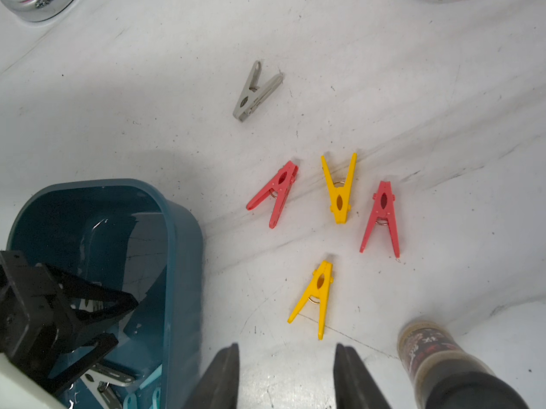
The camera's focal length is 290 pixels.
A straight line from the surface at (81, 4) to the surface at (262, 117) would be 299 millimetres long.
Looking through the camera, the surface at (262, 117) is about 280 millimetres away.
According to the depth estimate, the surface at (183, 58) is 319 millimetres from the camera.
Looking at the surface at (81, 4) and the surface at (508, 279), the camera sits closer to the surface at (508, 279).
